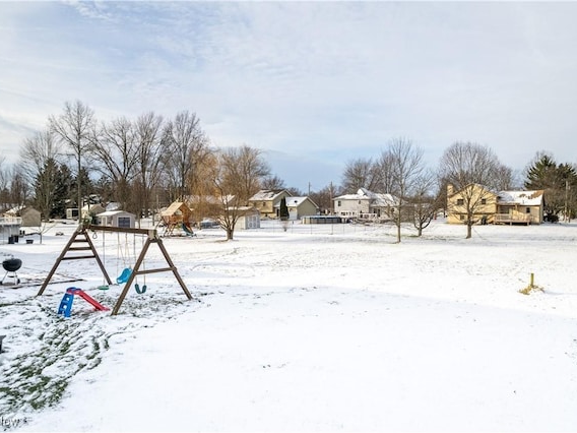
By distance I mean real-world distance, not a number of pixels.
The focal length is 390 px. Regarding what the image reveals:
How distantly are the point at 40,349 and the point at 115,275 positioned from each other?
25.0ft

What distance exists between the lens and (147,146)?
191 feet

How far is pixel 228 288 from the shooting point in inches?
465

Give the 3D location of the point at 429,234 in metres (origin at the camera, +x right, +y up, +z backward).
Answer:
(13.32, -1.68, -37.41)

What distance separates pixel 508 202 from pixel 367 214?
68.9ft

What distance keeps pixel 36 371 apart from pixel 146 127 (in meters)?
57.4

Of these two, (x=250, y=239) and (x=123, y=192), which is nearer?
(x=250, y=239)

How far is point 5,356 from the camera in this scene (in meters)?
6.20

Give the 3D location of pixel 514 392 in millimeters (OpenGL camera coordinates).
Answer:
(3037, -2369, -5313)

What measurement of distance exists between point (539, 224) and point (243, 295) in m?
52.9

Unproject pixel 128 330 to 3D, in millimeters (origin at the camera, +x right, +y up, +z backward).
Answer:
(-3068, -2190, -7554)

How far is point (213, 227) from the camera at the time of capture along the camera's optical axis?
5047cm

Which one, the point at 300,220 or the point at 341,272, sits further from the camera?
the point at 300,220

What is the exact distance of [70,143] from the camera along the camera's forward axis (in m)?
53.6

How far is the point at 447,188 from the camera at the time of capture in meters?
40.3

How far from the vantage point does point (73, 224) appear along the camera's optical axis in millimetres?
53294

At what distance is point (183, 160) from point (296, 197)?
2303cm

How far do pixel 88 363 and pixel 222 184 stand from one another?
25.5m

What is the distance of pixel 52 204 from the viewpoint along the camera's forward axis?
59775mm

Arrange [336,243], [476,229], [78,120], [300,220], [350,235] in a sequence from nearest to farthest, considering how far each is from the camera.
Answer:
1. [336,243]
2. [350,235]
3. [476,229]
4. [78,120]
5. [300,220]

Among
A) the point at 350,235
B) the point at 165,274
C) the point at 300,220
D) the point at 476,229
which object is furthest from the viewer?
the point at 300,220

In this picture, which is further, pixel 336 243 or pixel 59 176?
pixel 59 176

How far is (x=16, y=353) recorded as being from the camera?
6.37 meters
